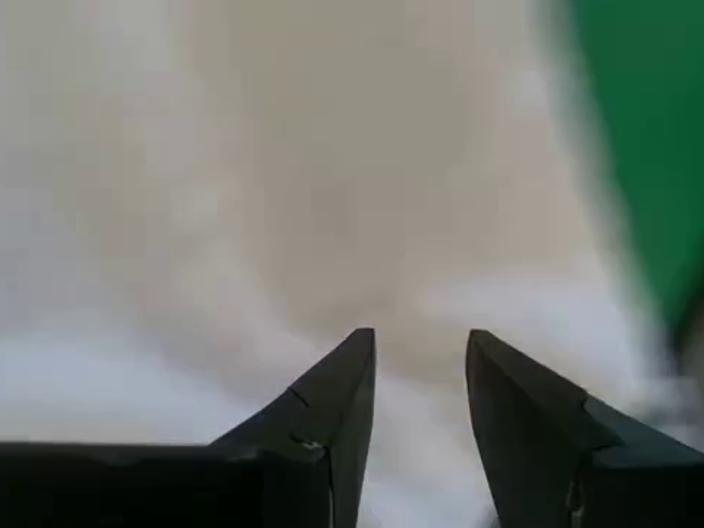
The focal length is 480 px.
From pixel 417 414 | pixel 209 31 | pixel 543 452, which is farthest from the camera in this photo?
pixel 417 414

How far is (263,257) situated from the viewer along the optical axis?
0.511ft

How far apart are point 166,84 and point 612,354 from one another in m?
0.197

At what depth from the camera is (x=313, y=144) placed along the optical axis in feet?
0.486

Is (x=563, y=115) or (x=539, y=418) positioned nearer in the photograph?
(x=539, y=418)

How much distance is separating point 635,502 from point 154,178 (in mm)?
140

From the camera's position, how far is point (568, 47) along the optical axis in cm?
15.8

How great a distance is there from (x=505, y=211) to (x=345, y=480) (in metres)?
0.123

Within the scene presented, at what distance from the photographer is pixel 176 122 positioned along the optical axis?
0.141 m

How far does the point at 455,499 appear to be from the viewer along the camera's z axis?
0.208 metres

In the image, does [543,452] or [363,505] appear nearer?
[543,452]

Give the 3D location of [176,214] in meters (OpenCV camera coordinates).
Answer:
(-0.054, -0.015, 0.148)

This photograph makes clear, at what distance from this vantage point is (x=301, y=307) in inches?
6.45

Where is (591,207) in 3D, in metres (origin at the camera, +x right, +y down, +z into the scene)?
(0.090, -0.021, 0.177)

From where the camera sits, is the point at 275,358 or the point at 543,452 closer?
the point at 543,452

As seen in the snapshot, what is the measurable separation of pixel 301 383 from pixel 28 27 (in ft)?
0.409

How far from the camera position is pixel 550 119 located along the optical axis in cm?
16.3

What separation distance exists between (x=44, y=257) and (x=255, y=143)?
73 millimetres

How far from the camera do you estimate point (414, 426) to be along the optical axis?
19.1 centimetres

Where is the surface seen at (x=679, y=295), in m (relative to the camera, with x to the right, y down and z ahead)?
(0.142, 0.014, 0.200)

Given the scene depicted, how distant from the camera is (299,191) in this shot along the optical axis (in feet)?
0.496

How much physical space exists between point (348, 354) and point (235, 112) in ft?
0.291

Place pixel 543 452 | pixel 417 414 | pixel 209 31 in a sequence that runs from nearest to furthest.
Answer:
pixel 543 452, pixel 209 31, pixel 417 414
